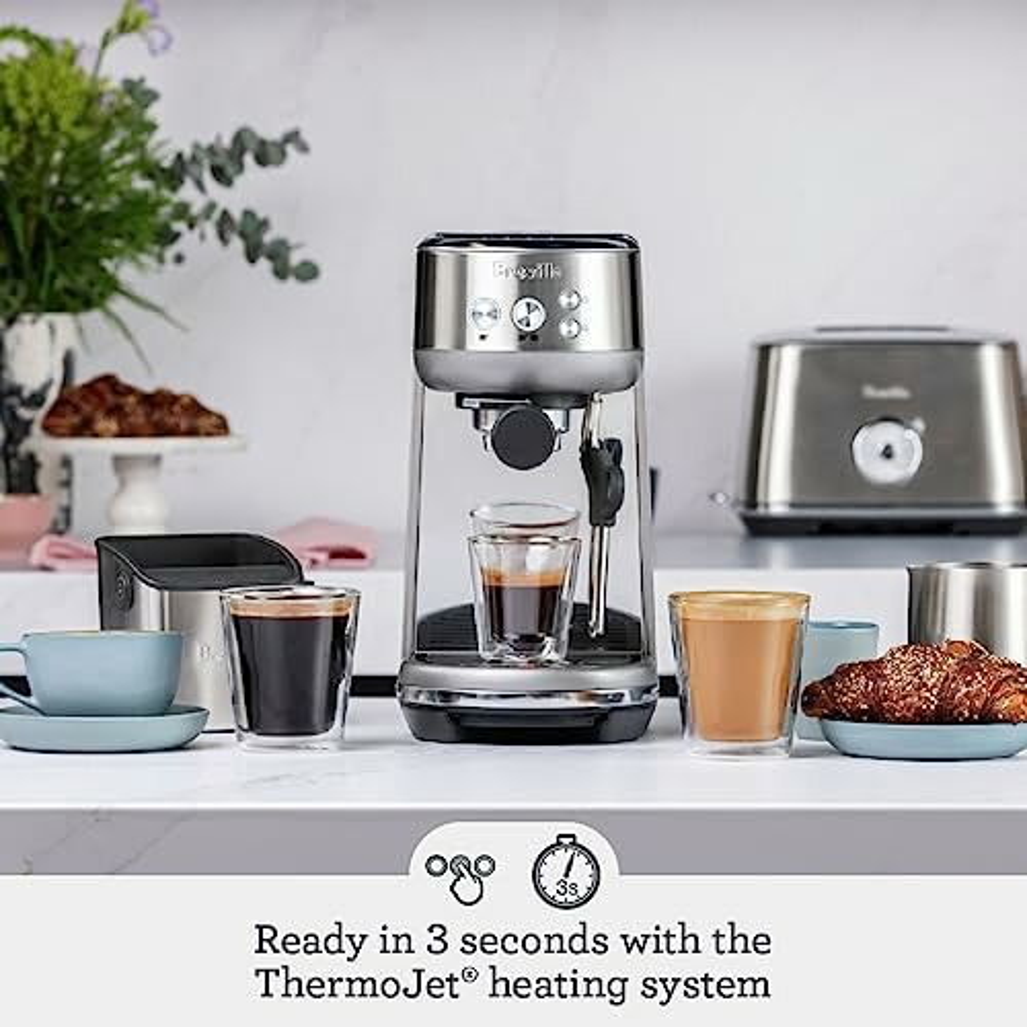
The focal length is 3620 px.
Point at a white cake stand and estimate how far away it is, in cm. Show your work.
Location: (138, 473)
Edges: (35, 450), (245, 446)
Apparent size = sqrt((245 - 35)**2 + (450 - 446)**2) = 210 px
Physical size ~ 19.3 cm
Distance from the camera = focal length * physical size / apparent size = 3620 * 19.3 / 210 = 332.7 cm
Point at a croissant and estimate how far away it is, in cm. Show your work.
Location: (128, 411)
Edges: (50, 407), (224, 417)
Apparent size = sqrt((224 - 50)**2 + (417 - 407)**2) = 174 px
Physical size ~ 16.0 cm
Distance from the camera = focal length * physical size / apparent size = 3620 * 16.0 / 174 = 332.9 cm
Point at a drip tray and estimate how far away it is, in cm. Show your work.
Location: (528, 726)
Edges: (407, 724), (648, 726)
Apparent size = sqrt((648 - 407)**2 + (726 - 724)**2) = 241 px
Physical size ~ 15.1 cm
Distance from the camera = focal length * physical size / apparent size = 3620 * 15.1 / 241 = 226.8 cm
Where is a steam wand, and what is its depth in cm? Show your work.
Location: (600, 508)
Edges: (596, 637), (600, 395)
Apparent size = sqrt((600 - 596)**2 + (637 - 395)**2) = 242 px
Physical size ~ 15.5 cm
Distance from the camera = focal length * physical size / apparent size = 3620 * 15.5 / 242 = 231.9 cm
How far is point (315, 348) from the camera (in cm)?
364.0
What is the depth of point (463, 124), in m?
3.627
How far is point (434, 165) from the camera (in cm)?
362.7
